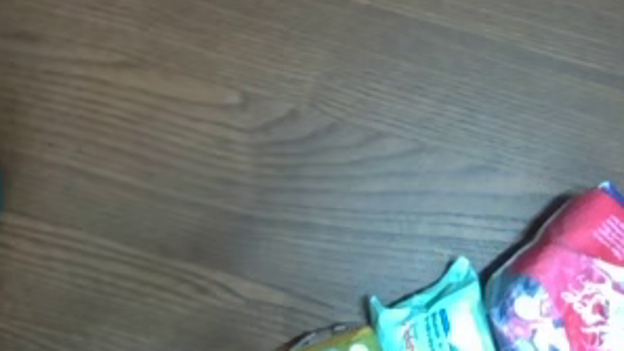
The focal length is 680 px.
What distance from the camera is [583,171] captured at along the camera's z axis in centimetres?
48.0

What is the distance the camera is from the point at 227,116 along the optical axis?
1.581 feet

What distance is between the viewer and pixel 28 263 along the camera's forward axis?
18.25 inches

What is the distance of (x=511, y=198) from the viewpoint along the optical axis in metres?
0.47

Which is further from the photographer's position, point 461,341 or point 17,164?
point 17,164

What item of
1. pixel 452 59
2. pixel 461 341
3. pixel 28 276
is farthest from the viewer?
pixel 452 59

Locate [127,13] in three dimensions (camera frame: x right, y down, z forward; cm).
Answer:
(-13.0, -11.5, 49.3)

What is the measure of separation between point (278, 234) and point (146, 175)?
9.9cm

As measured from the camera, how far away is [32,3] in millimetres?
493

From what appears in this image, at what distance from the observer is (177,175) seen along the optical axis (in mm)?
475

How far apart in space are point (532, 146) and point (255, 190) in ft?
0.66

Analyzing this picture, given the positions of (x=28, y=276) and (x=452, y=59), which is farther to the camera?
(x=452, y=59)

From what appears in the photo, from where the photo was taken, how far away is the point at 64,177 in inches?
18.63

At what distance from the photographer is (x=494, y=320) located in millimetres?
418

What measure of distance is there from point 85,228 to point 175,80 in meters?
0.12

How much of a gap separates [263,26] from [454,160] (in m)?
0.17

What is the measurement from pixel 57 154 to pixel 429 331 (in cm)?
27.6

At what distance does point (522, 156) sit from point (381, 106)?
107mm

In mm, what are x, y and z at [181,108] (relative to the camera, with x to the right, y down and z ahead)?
(-90, -47, 482)

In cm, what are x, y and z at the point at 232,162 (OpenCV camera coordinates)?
(-5.4, -0.9, 47.7)

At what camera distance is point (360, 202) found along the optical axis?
0.47 meters

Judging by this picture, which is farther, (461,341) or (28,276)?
(28,276)

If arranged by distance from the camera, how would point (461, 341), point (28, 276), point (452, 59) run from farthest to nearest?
1. point (452, 59)
2. point (28, 276)
3. point (461, 341)
